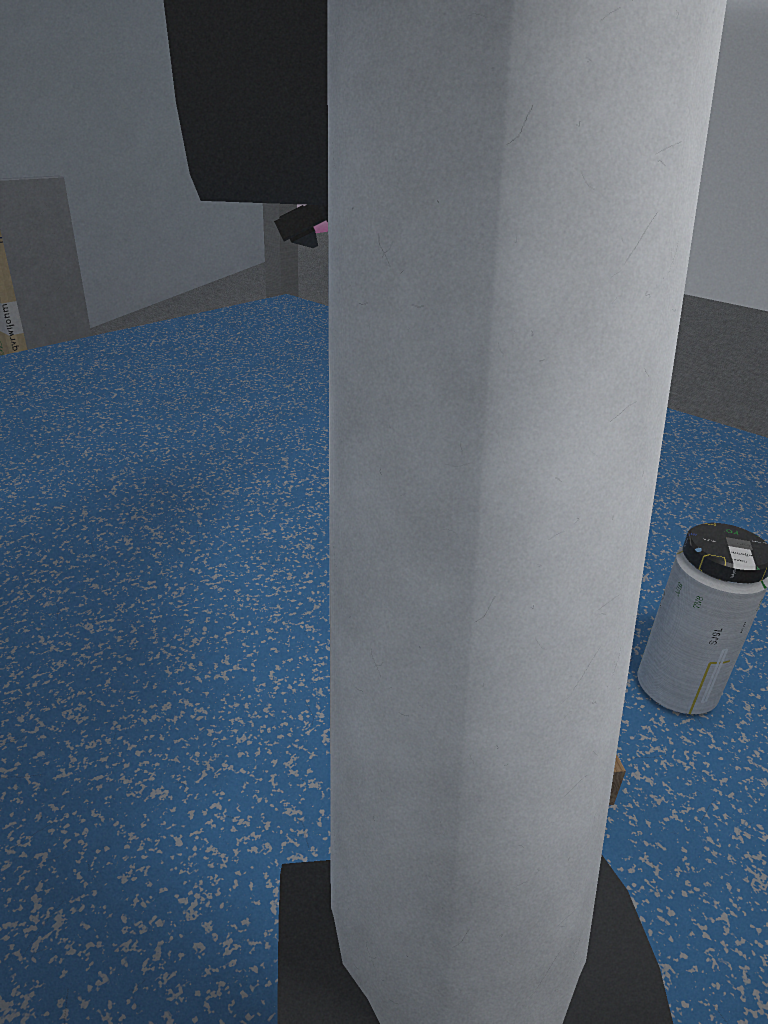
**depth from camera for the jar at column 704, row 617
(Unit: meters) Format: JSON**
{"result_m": 0.482}

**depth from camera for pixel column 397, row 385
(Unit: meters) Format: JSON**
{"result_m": 0.136}

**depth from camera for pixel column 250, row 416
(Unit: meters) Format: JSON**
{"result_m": 0.965}

